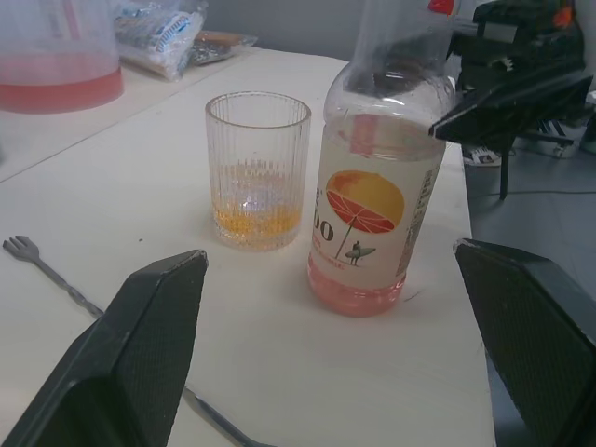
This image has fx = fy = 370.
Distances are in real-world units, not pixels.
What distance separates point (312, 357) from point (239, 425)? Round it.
Close to 5 cm.
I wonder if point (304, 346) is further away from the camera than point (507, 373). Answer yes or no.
Yes
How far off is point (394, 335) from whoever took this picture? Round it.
It's roughly 21 cm from the lens.
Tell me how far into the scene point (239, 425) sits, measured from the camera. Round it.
17 cm.
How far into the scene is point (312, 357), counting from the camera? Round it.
Estimated at 20 cm.
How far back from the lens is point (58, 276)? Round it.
Roughly 23 cm.
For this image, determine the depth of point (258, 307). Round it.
Estimated at 23 cm.
